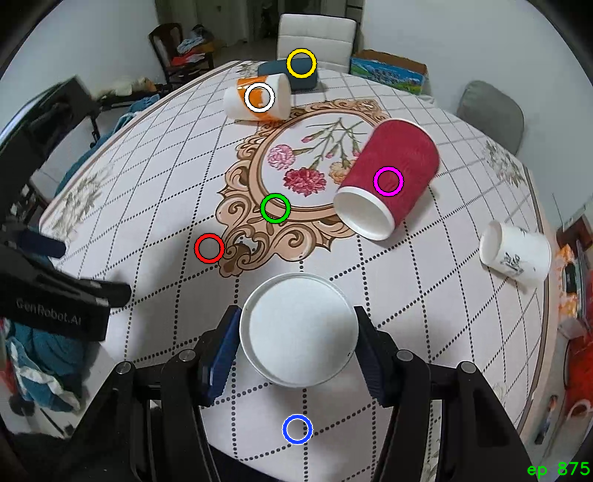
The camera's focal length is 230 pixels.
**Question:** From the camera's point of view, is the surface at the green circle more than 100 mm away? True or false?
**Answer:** true

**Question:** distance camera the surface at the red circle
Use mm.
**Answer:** 219 mm

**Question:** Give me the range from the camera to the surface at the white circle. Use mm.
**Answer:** 261 mm

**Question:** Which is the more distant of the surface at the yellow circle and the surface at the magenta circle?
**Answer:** the surface at the yellow circle

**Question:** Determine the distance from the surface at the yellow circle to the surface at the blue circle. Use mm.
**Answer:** 530 mm

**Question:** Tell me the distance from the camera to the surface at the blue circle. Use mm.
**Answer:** 145 mm

